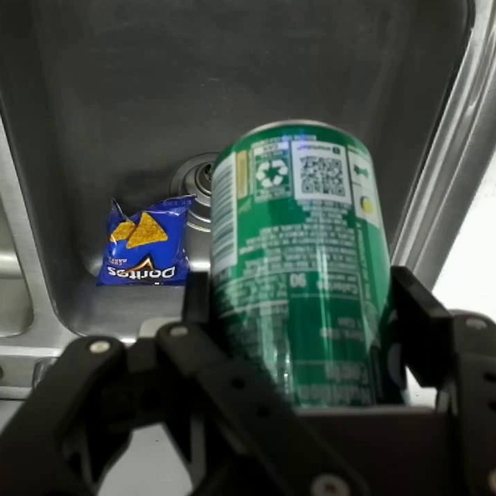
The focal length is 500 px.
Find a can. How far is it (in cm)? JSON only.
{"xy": [303, 226], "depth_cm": 14.1}
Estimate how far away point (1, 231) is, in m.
0.618
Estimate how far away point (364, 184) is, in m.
0.154
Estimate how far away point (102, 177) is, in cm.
58.1
